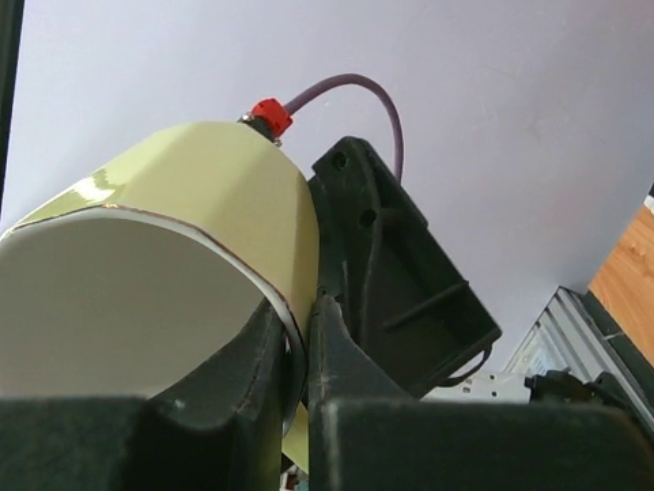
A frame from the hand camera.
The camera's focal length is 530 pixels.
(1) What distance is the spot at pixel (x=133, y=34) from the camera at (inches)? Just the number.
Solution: 29.8
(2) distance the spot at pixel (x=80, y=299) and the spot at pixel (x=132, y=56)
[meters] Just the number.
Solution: 0.718
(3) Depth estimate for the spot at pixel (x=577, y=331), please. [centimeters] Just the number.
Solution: 79.3
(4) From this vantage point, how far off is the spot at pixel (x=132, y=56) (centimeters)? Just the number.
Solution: 77.0
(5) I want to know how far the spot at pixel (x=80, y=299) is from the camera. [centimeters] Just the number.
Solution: 15.1
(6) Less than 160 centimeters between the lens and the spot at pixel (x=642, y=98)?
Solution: yes
